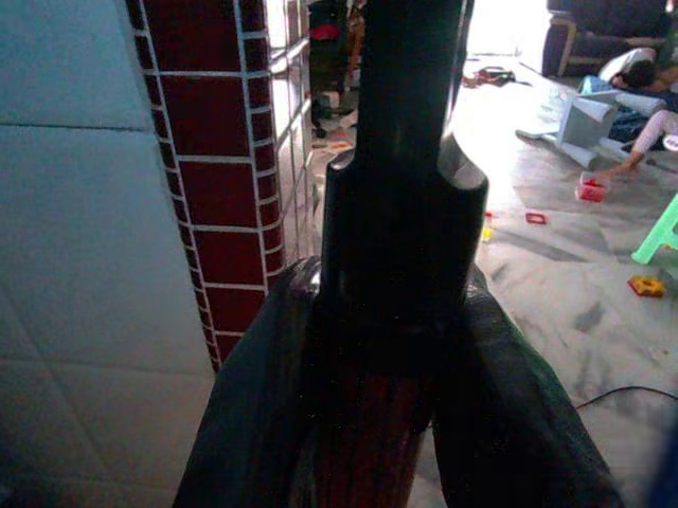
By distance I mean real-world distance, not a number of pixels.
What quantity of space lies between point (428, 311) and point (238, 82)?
8.40 inches

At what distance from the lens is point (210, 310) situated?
0.340 metres

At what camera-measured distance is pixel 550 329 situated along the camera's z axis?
115.1 cm

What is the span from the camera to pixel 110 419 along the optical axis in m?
0.459

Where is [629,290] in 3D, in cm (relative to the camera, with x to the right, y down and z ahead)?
(85.8, 11.4, 128.0)

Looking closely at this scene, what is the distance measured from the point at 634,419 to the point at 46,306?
1.104m

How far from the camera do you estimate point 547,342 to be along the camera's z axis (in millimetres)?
1115

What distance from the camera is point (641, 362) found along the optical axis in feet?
3.476

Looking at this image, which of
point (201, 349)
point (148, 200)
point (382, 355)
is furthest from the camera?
point (201, 349)

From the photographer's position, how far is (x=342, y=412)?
7.8cm

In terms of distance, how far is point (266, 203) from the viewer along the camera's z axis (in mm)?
282

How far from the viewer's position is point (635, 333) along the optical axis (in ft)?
3.734

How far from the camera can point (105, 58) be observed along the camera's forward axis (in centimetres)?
24.1

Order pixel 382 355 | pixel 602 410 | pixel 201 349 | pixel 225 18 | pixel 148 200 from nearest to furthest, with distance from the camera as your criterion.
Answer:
pixel 382 355 → pixel 225 18 → pixel 148 200 → pixel 201 349 → pixel 602 410

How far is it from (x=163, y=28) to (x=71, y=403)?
40.7cm

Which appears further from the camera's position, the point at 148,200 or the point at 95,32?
the point at 148,200

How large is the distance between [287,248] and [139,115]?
13.1 cm

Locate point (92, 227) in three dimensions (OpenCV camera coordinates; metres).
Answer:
(-0.181, -0.018, 0.313)

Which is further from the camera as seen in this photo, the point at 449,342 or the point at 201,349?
the point at 201,349

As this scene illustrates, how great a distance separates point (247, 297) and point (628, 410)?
100.0cm

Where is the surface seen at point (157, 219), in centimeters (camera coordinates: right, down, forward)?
(-12.8, -2.3, 30.0)

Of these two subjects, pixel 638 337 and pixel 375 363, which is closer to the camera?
pixel 375 363
